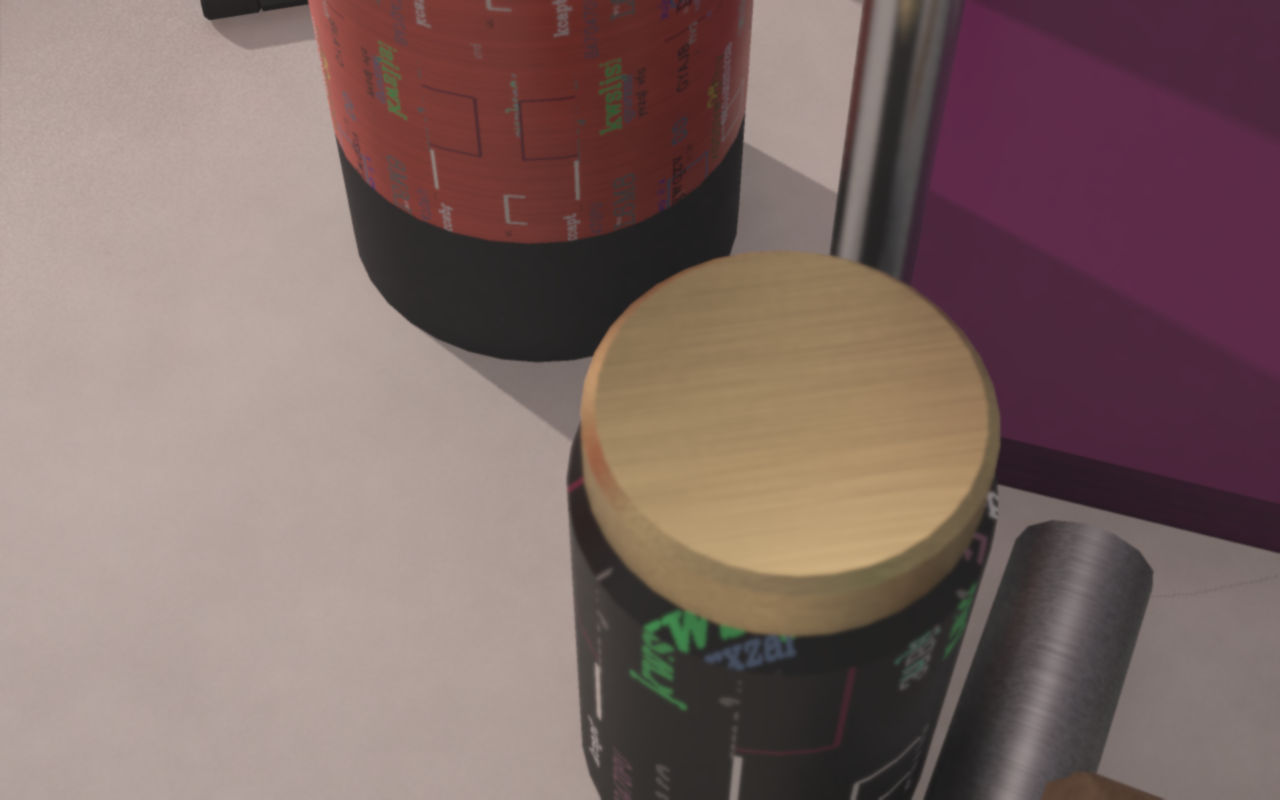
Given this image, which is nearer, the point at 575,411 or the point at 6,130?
the point at 575,411

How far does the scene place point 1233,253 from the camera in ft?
1.293

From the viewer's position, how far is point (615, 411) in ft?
0.849

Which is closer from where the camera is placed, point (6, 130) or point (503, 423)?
point (503, 423)

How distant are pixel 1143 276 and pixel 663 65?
12.0 cm

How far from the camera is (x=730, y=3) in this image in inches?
13.50

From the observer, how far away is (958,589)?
26.4 centimetres

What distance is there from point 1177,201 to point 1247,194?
1.6 centimetres

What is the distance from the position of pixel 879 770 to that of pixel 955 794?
0.089 feet

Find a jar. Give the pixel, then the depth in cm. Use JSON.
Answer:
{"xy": [776, 532], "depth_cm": 24.8}

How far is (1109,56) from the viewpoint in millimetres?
428

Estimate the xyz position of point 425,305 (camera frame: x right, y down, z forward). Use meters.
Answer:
(-0.046, -0.020, 0.394)

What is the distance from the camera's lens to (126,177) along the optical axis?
0.429 metres

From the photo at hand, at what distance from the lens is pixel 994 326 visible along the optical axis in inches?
15.08

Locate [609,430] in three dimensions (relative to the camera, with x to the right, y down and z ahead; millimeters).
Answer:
(-4, 4, 257)

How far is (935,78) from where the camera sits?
28.9cm

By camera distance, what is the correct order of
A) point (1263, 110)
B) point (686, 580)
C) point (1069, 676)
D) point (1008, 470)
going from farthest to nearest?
1. point (1263, 110)
2. point (1008, 470)
3. point (1069, 676)
4. point (686, 580)
